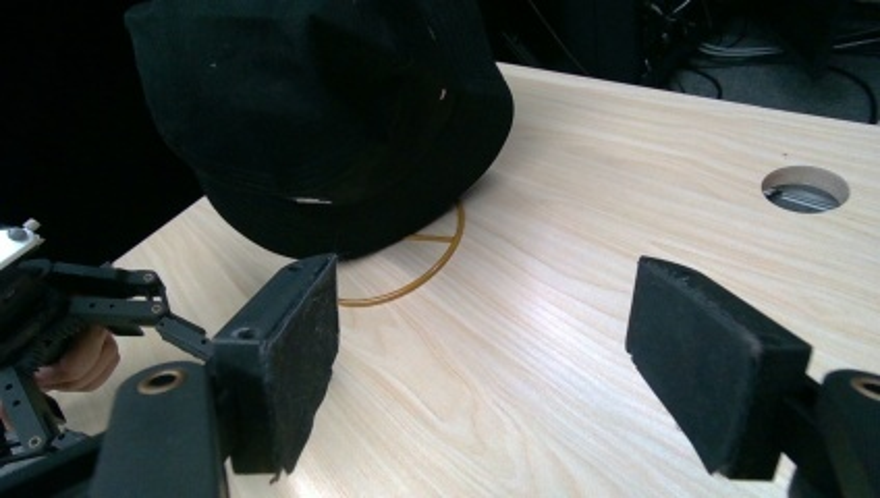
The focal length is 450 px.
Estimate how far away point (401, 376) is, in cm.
31.7
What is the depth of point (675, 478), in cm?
22.9
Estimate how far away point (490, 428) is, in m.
0.27
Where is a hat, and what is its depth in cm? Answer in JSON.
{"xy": [322, 115], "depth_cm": 24.5}
